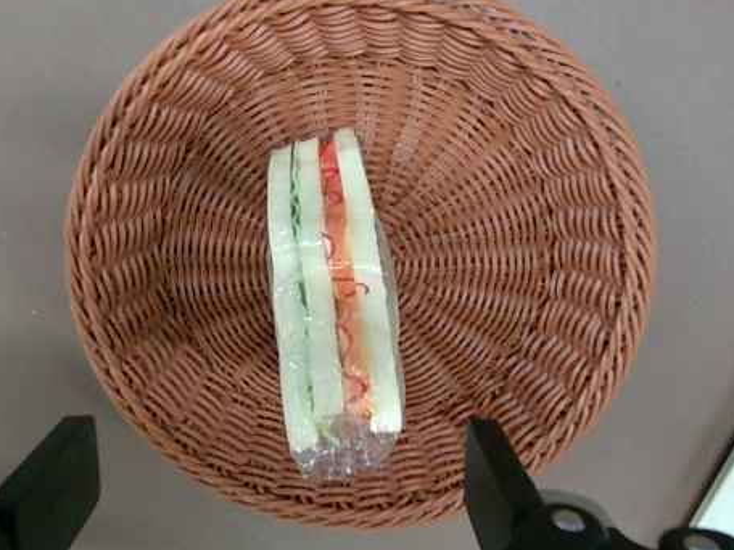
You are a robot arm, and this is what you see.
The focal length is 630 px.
Where should a robot be, right or left of the basket at <520, 155>, to push it away from the side edge of the picture it's nearest?
(A) left (B) right
=> (B)
Would the basket at <520, 155> be right of centre in a horizontally flipped copy of this image?
(A) no (B) yes
=> (A)
